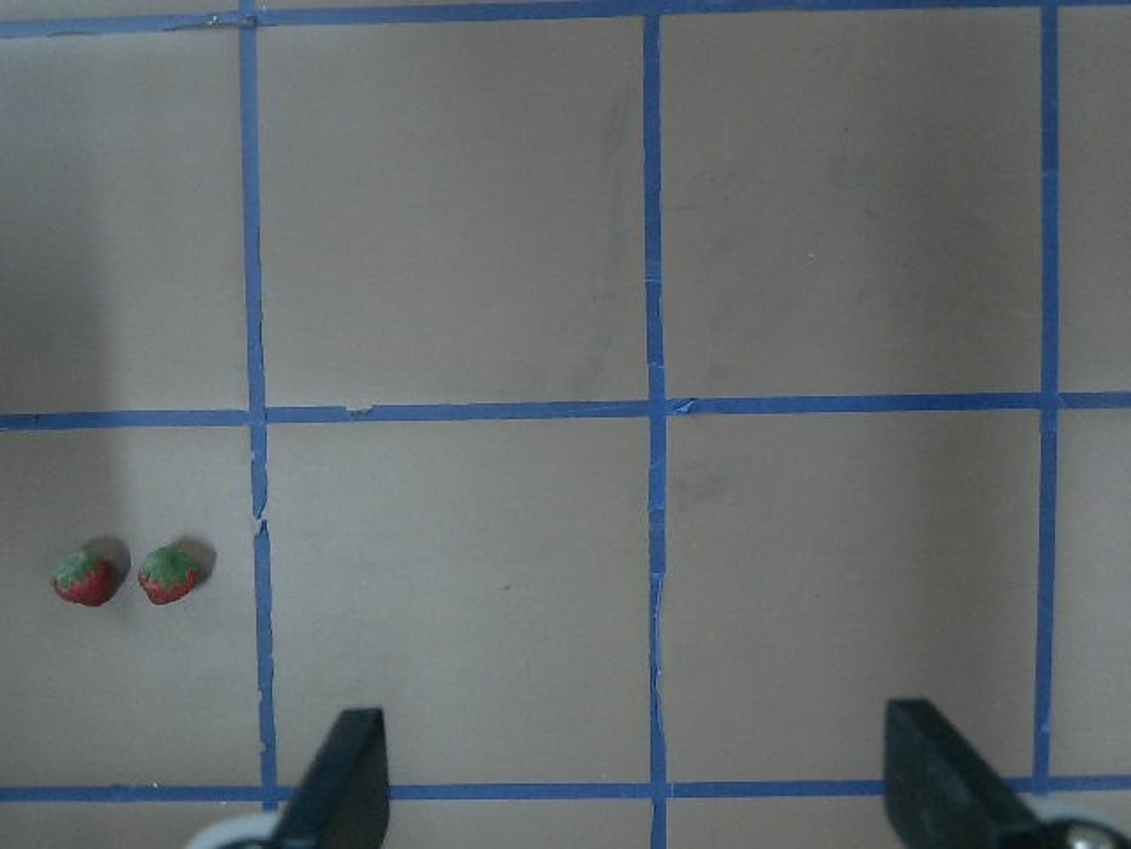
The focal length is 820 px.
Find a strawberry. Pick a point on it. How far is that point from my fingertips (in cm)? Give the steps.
Where the fingertips would meet: pixel (630, 722), depth ≈ 16.0 cm
Strawberry: pixel (170, 573), depth ≈ 48.1 cm
Ahead = object depth - fingertip depth = 48.1 - 16.0 = 32.1 cm
Right of the fingertips ≈ -24.6 cm
Down from the fingertips ≈ 2.8 cm
Distance = √(ahead² + right² + down²) = √(32.1² + (-24.6)² + 2.8²) = 40.5 cm
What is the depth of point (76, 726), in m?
0.515
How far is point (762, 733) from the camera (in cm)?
50.9
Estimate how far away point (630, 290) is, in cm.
49.6
